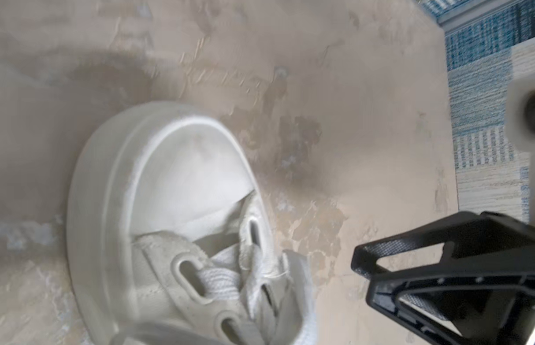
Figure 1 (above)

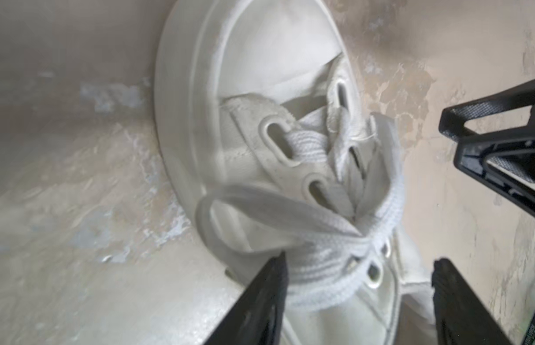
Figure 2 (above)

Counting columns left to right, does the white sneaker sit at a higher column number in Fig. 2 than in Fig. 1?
yes
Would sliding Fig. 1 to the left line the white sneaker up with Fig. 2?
no
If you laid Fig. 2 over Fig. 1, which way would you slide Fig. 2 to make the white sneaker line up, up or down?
down
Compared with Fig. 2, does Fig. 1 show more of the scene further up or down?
up
